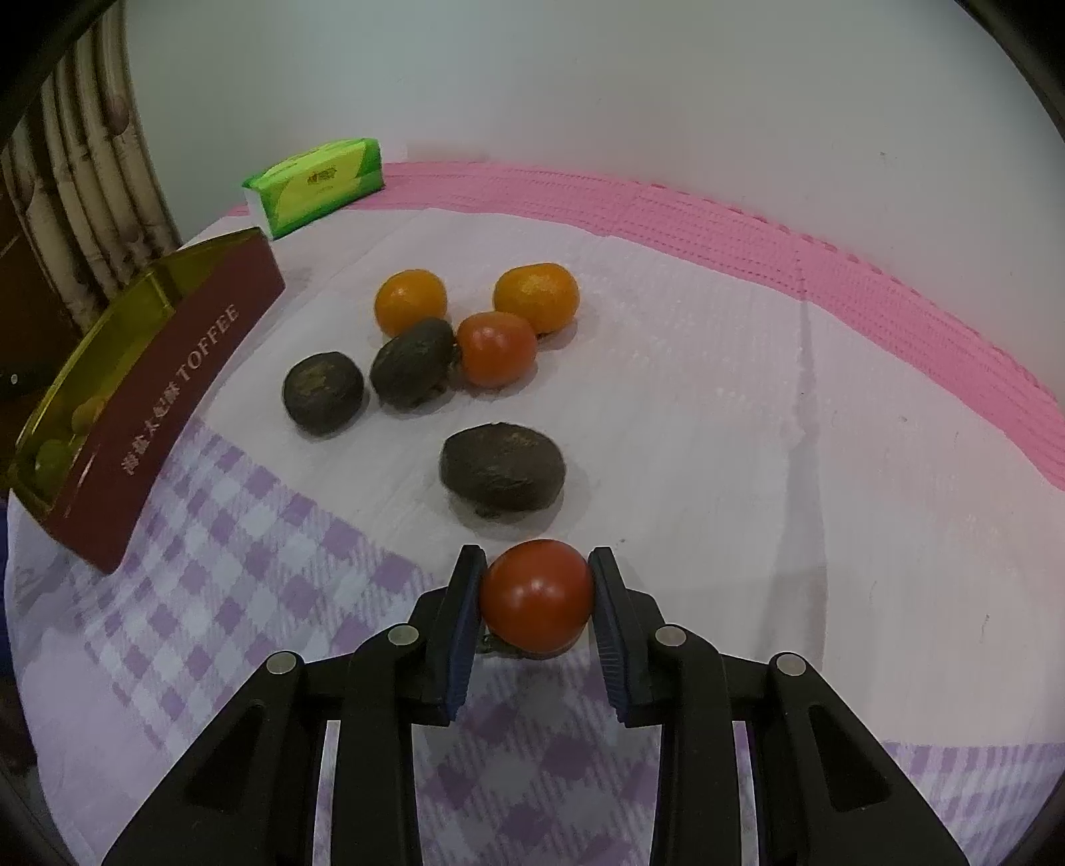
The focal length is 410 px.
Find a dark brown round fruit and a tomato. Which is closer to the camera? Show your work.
Dark brown round fruit: pixel (323, 386), depth ~ 15.0 cm
Tomato: pixel (538, 593), depth ~ 9.6 cm
Comparison: 9.6 < 15.0
Answer: tomato
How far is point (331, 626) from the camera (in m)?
0.115
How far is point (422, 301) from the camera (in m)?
0.173
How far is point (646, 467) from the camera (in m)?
0.149
